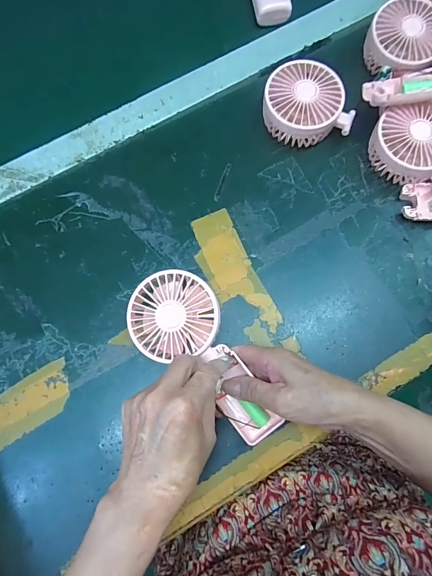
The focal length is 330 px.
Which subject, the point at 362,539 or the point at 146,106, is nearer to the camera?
the point at 362,539

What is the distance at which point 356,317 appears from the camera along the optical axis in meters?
0.35

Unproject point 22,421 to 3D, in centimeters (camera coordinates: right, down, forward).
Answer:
(-19.4, 13.5, 33.1)

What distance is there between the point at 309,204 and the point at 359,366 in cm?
19.1

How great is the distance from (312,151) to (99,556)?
440 millimetres

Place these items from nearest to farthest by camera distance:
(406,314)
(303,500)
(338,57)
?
(303,500)
(406,314)
(338,57)

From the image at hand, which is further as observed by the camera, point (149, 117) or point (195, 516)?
point (149, 117)

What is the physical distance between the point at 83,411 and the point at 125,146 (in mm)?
303

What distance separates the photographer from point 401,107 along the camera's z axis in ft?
1.22

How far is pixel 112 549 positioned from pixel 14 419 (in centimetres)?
18.3

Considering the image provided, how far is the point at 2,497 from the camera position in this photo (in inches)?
12.54

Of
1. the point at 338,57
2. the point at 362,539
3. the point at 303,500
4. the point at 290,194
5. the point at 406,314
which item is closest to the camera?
the point at 362,539

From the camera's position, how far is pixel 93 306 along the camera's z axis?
1.183ft

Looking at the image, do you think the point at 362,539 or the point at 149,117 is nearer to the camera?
the point at 362,539

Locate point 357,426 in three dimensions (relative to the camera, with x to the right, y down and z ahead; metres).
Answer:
(0.116, 0.113, 0.259)

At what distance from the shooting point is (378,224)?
1.249ft

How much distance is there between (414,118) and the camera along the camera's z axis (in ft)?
1.19

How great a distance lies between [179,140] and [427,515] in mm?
437

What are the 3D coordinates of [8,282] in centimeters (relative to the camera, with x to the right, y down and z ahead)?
(-22.5, -0.5, 37.2)

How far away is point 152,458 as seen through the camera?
22.5 centimetres

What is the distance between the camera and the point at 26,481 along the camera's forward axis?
32.2 centimetres

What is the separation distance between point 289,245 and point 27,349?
302 mm

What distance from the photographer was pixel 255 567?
0.798 ft
